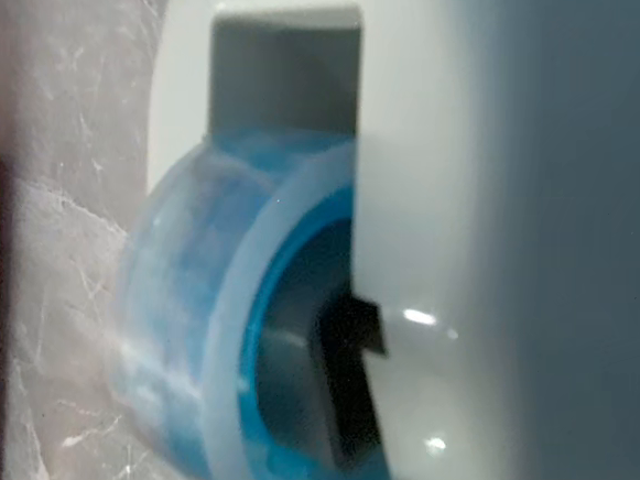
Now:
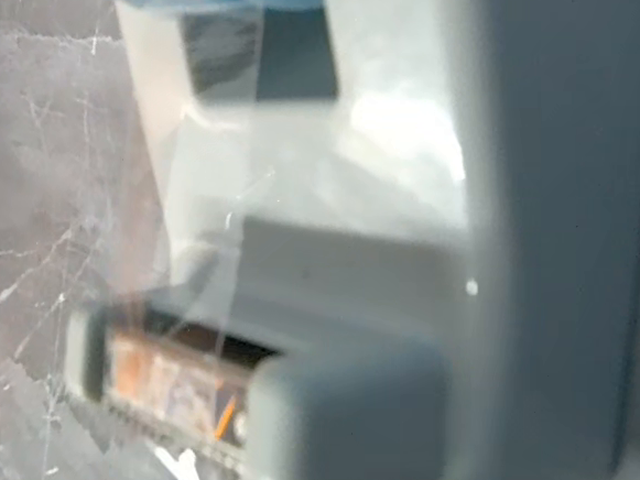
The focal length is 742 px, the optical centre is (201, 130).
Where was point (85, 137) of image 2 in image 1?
hidden
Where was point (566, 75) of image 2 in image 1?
out of view
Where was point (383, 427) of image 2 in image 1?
out of view
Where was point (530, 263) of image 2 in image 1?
out of view
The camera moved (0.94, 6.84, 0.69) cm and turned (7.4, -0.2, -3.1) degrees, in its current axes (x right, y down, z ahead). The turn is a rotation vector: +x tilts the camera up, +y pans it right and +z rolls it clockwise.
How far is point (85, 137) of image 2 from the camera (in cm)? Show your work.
Match in image 1: hidden, so can't triangulate
Depth by eye ≈ 17.3 cm
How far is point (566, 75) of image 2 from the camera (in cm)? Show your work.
Match in image 1: out of view, so can't triangulate
Depth by eye ≈ 7.0 cm
